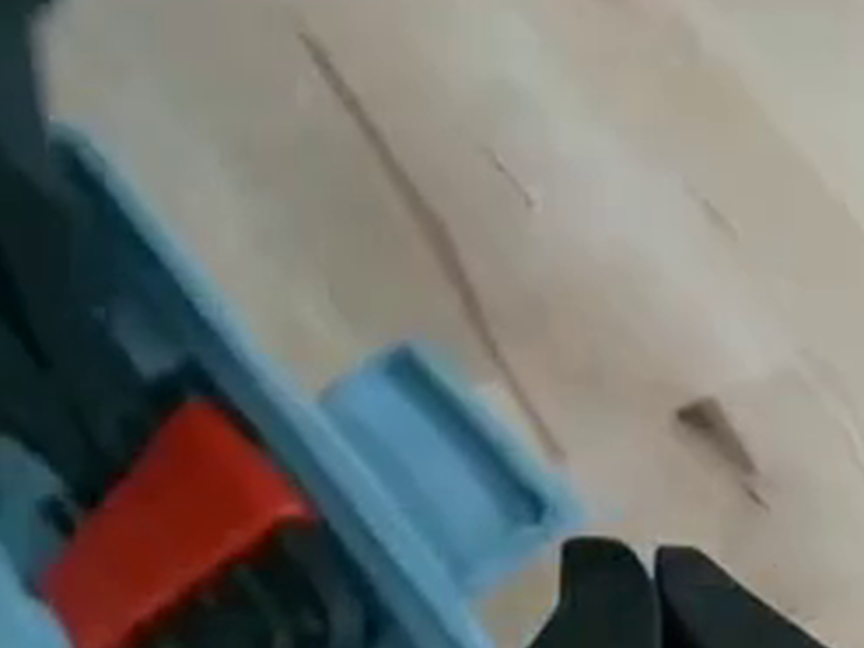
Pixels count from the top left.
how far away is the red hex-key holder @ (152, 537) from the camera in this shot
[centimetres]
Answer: ~15.7 cm.
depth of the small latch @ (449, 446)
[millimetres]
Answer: ~158 mm.
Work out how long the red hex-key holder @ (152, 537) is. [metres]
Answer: ~0.036 m.
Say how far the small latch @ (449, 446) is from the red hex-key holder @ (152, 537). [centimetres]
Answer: ~4.3 cm.
